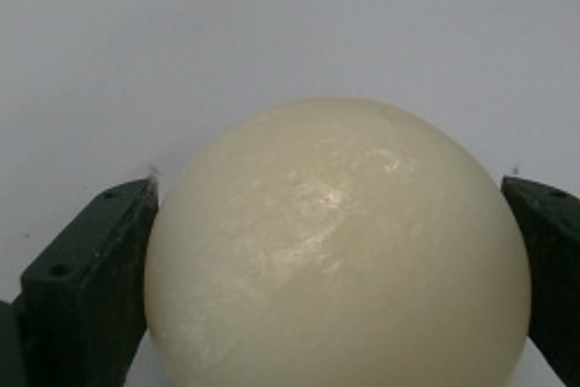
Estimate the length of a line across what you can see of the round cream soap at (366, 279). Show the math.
Physical size ≈ 6.1 cm
Endpoints: (147, 279), (527, 279)
Size in pixels = 527 - 147 = 380 px
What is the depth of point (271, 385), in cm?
7.1
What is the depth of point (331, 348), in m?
0.071
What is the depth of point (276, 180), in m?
0.080
